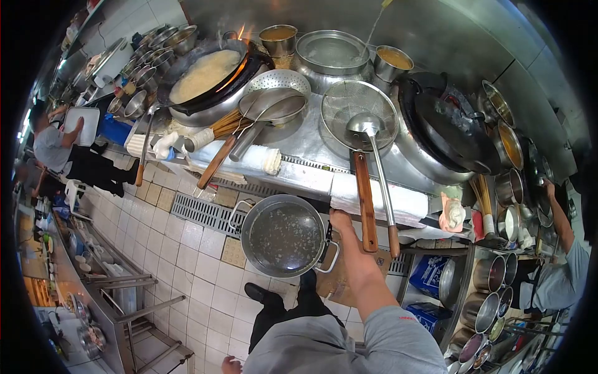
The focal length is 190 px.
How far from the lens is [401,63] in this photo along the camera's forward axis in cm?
65.6

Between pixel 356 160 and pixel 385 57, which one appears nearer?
pixel 356 160

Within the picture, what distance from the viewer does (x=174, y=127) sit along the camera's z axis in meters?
0.71

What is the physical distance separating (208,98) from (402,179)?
2.689ft

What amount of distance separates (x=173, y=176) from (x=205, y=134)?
124.6 centimetres

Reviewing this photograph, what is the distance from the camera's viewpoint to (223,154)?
520 mm

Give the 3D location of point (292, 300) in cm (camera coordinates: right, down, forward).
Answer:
(-8.9, 71.1, 117.5)

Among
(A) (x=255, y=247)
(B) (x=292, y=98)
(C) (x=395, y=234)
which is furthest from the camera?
(A) (x=255, y=247)

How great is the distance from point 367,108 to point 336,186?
0.37m

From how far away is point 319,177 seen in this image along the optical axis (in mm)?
592

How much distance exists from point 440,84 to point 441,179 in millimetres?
445

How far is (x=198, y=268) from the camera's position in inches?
49.41

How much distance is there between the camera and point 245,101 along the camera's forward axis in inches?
23.01

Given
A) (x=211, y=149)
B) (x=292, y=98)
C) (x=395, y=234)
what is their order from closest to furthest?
(x=395, y=234) < (x=211, y=149) < (x=292, y=98)

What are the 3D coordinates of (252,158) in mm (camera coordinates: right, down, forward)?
(-152, -110, 529)

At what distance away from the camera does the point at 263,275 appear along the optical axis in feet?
4.13

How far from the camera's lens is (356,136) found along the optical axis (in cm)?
63.3

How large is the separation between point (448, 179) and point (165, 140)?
1.10 metres

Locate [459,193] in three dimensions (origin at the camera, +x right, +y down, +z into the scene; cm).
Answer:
(67.0, -1.6, 62.7)

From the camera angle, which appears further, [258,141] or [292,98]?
[258,141]

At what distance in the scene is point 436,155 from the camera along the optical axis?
0.57 meters

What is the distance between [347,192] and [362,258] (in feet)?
0.62

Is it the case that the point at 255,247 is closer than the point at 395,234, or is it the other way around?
the point at 395,234
